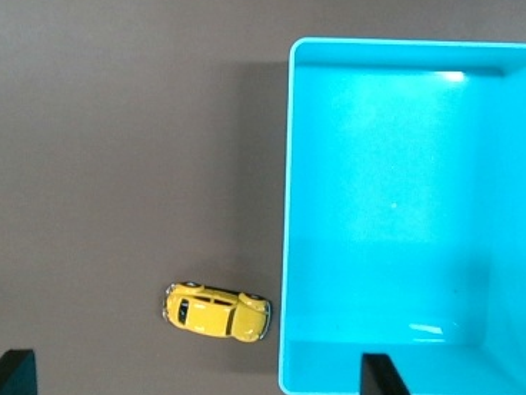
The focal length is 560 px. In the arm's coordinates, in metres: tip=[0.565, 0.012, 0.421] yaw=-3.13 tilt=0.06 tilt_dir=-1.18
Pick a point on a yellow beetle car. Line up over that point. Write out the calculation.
Yellow beetle car: at (219, 312)
Spot straight below the gripper: (236, 197)
Gap right in the picture ≈ -0.018 m
Gap up in the picture ≈ -0.114 m
Picture right, in the arm's axes = (cos(yaw), sin(yaw)) = (cos(-3.13), sin(-3.13)) = (-1.000, -0.012)
Picture up, in the arm's axes = (-sin(yaw), cos(yaw)) = (0.012, -1.000)
Move = gap right × picture right + gap up × picture up = -0.018 × (-1.000, -0.012) + (-0.114) × (0.012, -1.000) = (0.017, 0.114) m
Goal = tip + move = (0.565, 0.012) + (0.017, 0.114) = (0.582, 0.126) m
Distance to move = √(0.017² + 0.114²) = 0.115 m
Lined up to begin with (within 0.02 m)? 0.115 ≥ 0.02, so no
